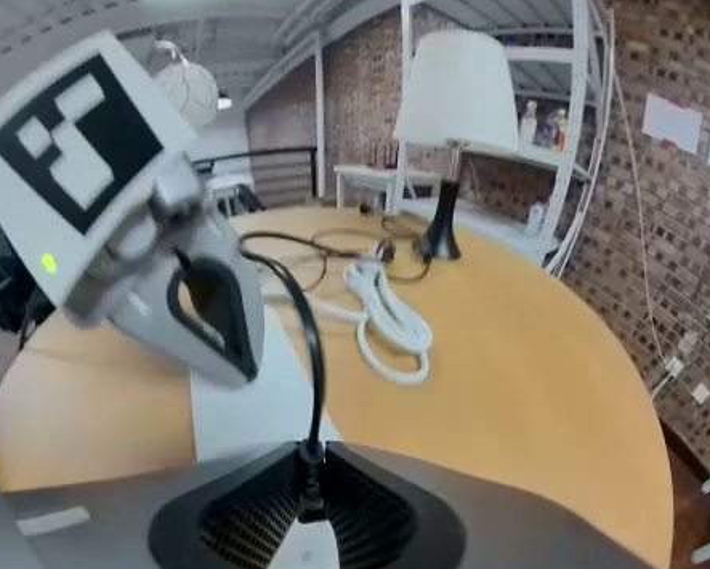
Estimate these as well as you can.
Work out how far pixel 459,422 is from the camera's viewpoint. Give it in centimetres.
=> 17.6
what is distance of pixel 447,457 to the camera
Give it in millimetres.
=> 149
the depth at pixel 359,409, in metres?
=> 0.181
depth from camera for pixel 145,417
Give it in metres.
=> 0.148
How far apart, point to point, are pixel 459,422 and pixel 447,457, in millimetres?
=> 34
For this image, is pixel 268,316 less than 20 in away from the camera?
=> yes
